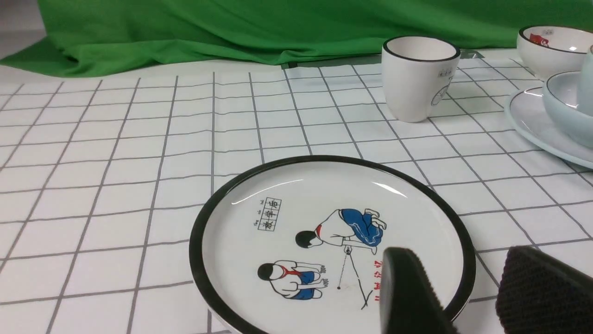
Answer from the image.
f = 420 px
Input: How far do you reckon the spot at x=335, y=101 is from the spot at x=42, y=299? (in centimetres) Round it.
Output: Taking depth into account, the spot at x=335, y=101 and the spot at x=42, y=299 are 36 centimetres apart.
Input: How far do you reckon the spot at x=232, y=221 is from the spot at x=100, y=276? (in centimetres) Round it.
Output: Taking depth into account, the spot at x=232, y=221 and the spot at x=100, y=276 are 10 centimetres apart.
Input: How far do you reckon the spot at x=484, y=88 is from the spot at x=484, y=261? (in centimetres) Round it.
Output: Taking depth into account, the spot at x=484, y=88 and the spot at x=484, y=261 are 31 centimetres apart.
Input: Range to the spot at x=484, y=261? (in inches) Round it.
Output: The distance from the camera to the spot at x=484, y=261 is 12 inches.
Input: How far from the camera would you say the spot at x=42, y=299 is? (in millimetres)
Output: Along the camera's viewing axis, the spot at x=42, y=299 is 271 millimetres out.
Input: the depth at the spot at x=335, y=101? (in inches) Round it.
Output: Looking through the camera, the spot at x=335, y=101 is about 20 inches away.
